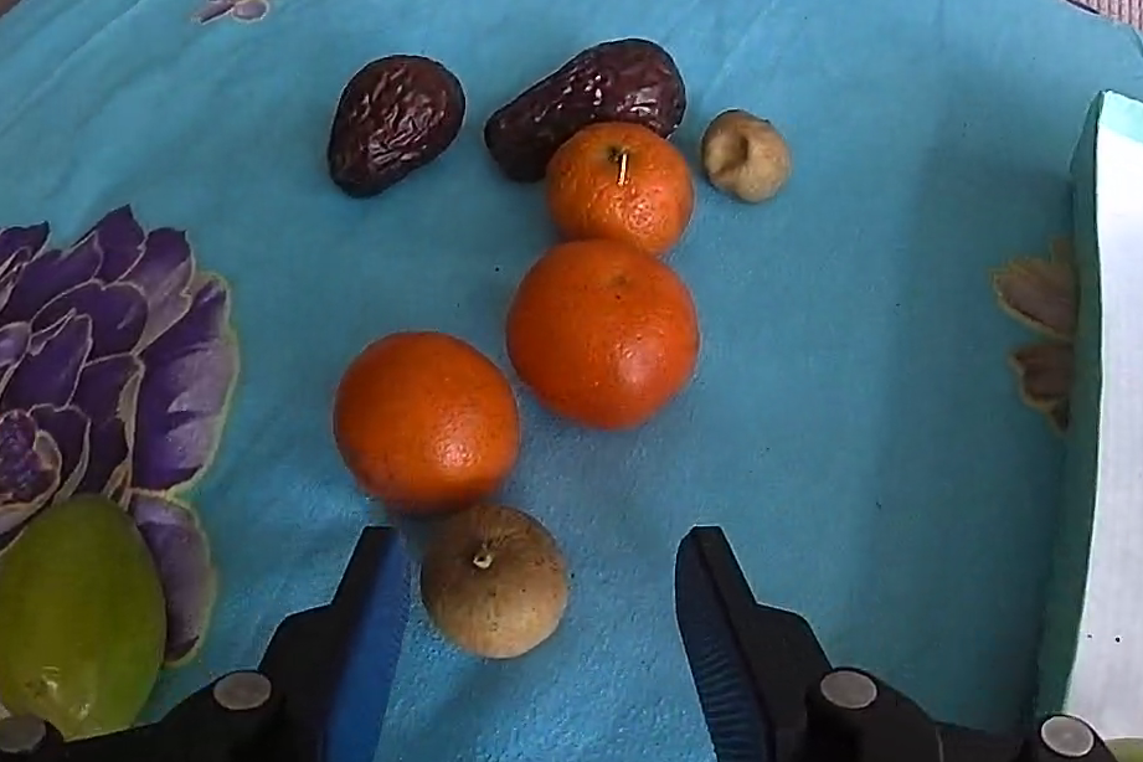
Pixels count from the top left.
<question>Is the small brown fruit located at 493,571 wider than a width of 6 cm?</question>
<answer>no</answer>
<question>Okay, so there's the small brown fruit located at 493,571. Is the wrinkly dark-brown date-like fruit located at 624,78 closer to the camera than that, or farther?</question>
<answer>farther</answer>
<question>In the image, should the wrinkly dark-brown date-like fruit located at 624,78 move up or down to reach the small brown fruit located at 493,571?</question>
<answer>down</answer>
